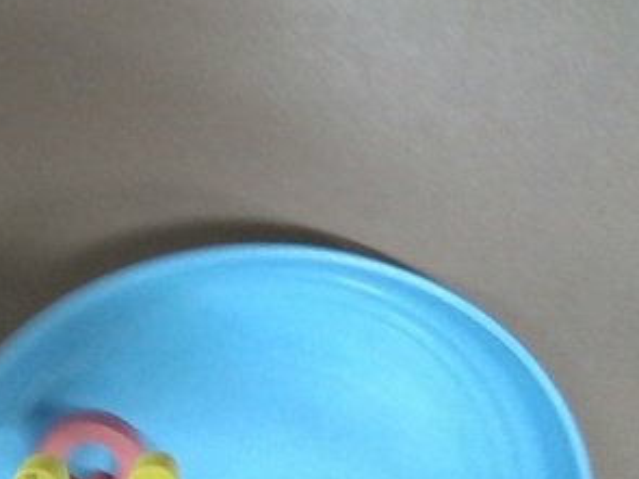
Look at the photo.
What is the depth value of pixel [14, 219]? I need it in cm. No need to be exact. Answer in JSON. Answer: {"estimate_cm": 22}
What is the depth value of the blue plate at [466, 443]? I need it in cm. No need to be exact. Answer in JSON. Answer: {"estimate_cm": 26}
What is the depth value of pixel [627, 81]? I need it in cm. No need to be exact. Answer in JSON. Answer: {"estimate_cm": 24}
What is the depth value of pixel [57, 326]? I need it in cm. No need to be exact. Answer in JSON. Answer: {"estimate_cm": 21}
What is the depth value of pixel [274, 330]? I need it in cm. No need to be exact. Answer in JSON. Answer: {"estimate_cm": 24}
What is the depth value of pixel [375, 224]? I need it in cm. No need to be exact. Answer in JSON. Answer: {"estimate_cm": 24}
